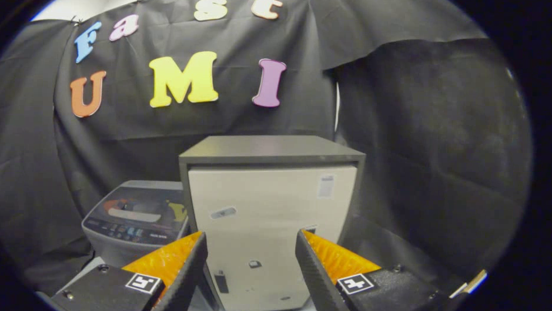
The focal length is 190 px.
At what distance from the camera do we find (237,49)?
2.688ft

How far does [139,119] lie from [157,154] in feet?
0.781

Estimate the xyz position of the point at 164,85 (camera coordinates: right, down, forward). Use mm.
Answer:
(-554, -419, 776)

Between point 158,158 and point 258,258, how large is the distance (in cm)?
80.0

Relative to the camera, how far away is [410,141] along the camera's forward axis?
527mm

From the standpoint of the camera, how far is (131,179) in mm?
842

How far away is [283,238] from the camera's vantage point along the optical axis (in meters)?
0.374

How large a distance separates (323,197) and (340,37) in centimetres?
82.4

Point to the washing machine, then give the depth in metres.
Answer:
[136, 222], 0.402 metres

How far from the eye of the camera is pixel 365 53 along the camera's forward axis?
22.43 inches

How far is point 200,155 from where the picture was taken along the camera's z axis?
1.028 feet

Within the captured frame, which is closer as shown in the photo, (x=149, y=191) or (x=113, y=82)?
(x=149, y=191)

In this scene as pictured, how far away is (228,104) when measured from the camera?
0.888 metres

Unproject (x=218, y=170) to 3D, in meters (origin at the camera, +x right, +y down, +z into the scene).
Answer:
(-0.099, 0.030, 0.321)

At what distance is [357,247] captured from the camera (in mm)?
811

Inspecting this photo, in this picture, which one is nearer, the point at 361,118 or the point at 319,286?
the point at 319,286

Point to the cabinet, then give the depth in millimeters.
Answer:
(269, 222), 358 millimeters

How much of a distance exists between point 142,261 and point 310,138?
0.570m

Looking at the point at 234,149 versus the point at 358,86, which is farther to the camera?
the point at 358,86
